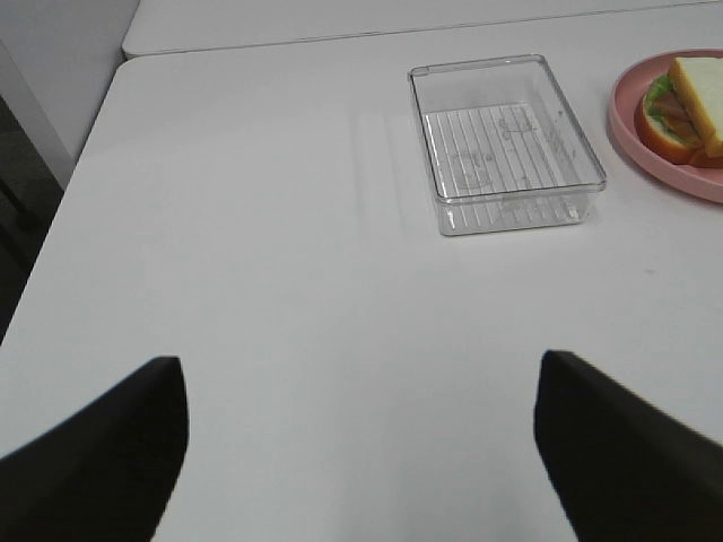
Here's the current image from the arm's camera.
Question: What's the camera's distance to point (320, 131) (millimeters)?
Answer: 572 mm

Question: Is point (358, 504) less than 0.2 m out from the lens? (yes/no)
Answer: no

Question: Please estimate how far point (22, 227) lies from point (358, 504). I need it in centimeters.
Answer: 167.1 cm

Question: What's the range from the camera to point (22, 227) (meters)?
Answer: 1.661 m

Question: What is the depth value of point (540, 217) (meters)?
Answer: 0.459 m

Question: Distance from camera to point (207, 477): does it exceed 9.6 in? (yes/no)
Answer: yes

